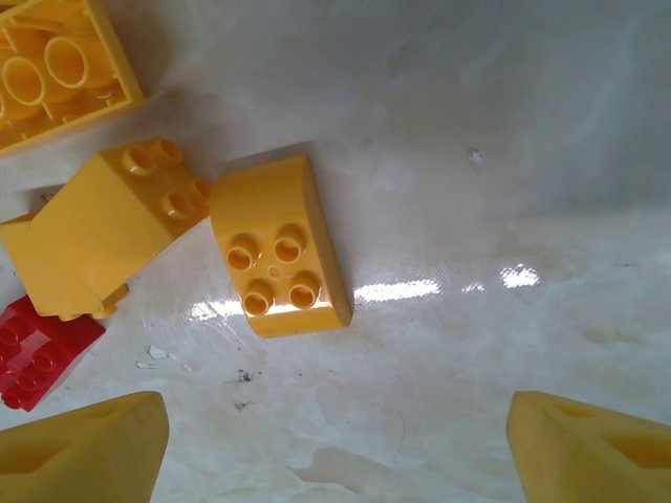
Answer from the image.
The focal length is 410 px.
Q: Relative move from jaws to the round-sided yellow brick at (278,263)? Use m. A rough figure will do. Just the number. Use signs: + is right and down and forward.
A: -0.02, -0.01, +0.05
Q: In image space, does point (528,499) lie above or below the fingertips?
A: below
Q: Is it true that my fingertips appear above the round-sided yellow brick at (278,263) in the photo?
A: no
